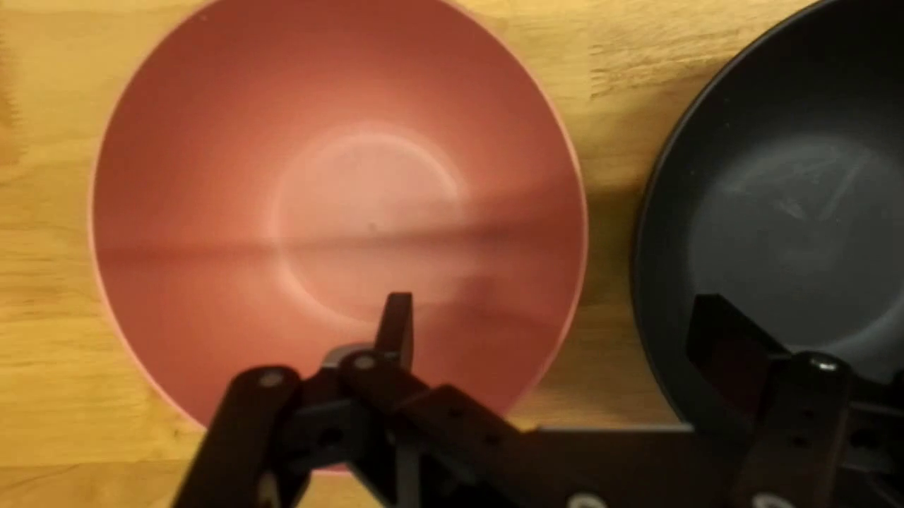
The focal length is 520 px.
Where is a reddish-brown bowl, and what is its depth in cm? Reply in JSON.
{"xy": [337, 164], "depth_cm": 22.9}
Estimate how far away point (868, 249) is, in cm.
21.5
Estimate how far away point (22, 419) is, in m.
0.27
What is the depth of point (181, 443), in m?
0.26
